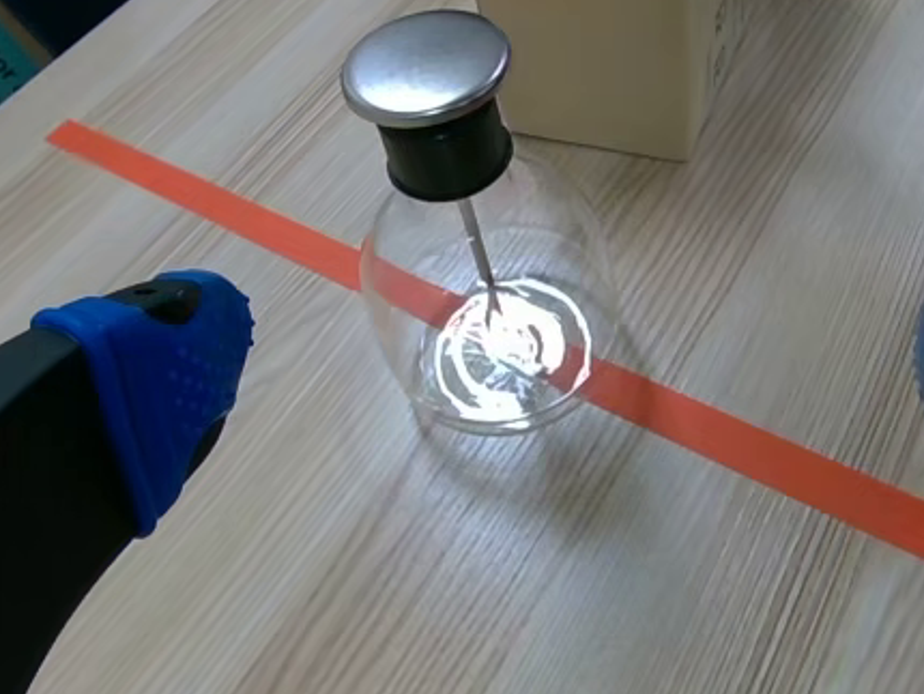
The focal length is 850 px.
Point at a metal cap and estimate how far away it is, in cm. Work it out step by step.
Location: (428, 67)
Endpoints: (344, 69), (506, 69)
Size in the image = 506 - 344 = 162 px
Actual size ≈ 4.7 cm
Distance from the camera = focal length × actual size / size in the image = 850 × 4.7 / 162 = 24.7 cm
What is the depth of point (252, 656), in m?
0.301
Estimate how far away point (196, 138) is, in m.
0.481
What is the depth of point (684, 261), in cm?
37.0
